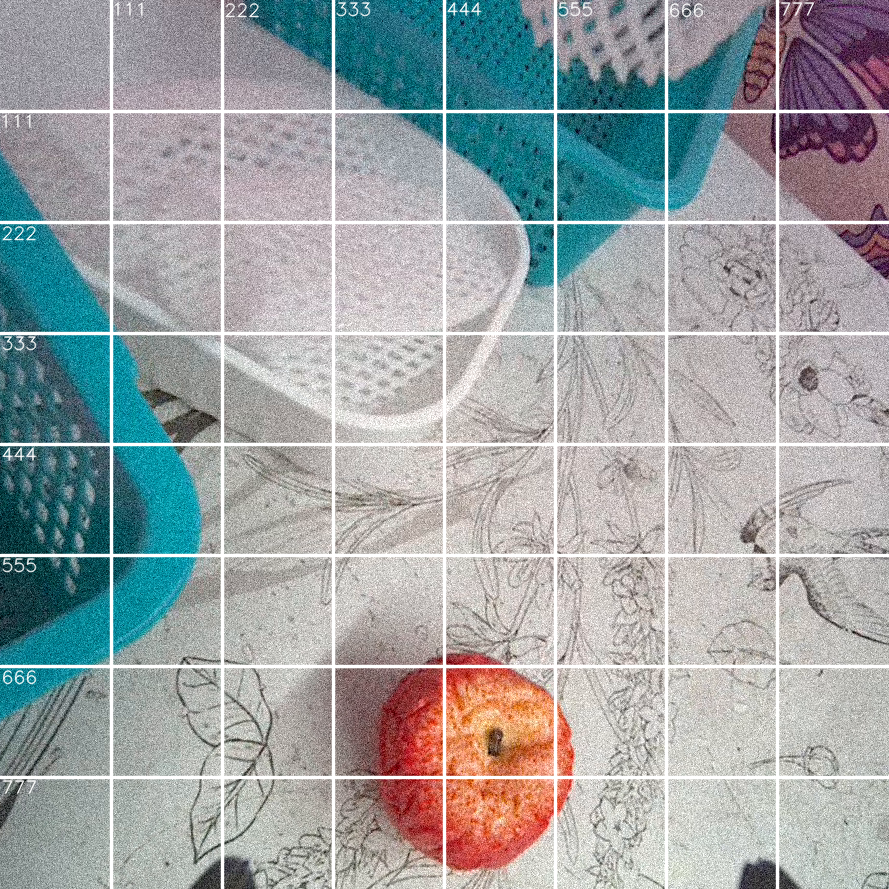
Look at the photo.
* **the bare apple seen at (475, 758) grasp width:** 65 millimeters
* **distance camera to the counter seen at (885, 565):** 422 millimeters
